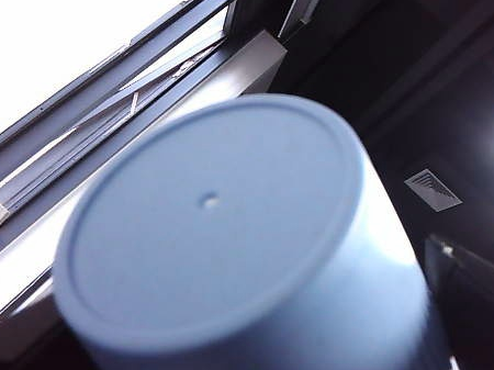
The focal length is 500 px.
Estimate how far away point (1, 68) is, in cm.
127.3
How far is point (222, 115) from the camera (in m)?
0.099
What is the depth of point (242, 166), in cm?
8.9
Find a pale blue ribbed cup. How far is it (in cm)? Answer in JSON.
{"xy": [238, 276], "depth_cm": 7.5}
